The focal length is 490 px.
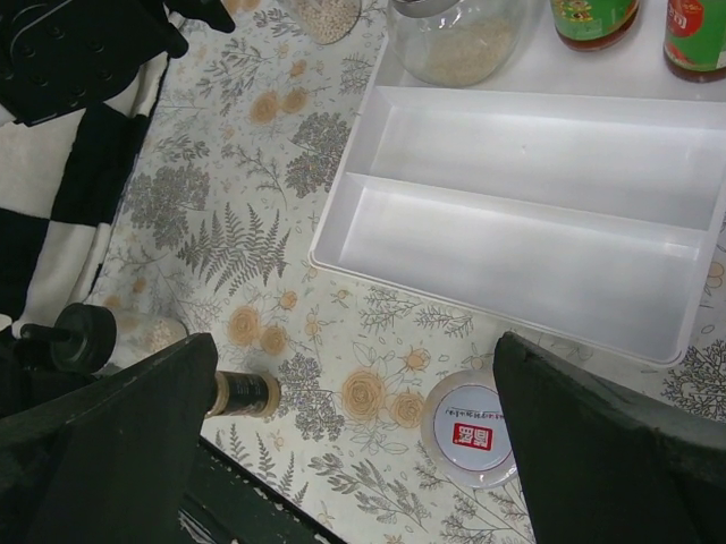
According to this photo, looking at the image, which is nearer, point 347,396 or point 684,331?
point 684,331

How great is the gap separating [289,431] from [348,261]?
0.515 feet

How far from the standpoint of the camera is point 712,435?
2.71 inches

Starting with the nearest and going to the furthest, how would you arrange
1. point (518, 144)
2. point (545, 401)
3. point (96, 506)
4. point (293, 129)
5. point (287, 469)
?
point (96, 506)
point (545, 401)
point (518, 144)
point (287, 469)
point (293, 129)

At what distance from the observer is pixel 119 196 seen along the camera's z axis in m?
0.620

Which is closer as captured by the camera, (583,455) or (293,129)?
(583,455)

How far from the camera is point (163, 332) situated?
0.491 metres

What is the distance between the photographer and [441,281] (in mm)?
388

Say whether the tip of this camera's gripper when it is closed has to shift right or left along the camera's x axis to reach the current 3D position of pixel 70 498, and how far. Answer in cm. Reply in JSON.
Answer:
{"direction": "left", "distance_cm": 4.2}

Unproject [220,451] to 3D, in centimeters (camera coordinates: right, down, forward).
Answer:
(-13.5, 17.0, 45.9)

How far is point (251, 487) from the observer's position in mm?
428

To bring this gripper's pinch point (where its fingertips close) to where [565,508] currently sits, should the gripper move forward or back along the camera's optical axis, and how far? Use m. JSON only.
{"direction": "back", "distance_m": 0.052}

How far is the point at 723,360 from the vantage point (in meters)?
0.292

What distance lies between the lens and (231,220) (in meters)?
0.516

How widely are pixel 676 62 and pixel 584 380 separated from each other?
32.0 cm

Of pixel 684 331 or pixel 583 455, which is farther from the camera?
pixel 684 331

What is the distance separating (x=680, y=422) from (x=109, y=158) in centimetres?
65.8

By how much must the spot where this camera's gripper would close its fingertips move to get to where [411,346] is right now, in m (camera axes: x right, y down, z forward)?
(0.041, 0.039, 0.239)

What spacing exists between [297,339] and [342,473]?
0.120 metres

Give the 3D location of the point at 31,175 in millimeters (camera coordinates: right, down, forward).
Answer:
(-365, -107, 529)

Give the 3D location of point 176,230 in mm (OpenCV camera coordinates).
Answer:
(-214, -47, 556)

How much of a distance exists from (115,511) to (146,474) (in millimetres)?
13

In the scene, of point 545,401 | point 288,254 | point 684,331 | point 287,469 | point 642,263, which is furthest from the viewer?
point 288,254

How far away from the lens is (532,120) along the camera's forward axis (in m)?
0.383

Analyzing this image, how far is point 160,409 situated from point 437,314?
0.973 ft

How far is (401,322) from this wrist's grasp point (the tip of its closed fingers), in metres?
0.251

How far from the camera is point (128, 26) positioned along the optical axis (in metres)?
0.189
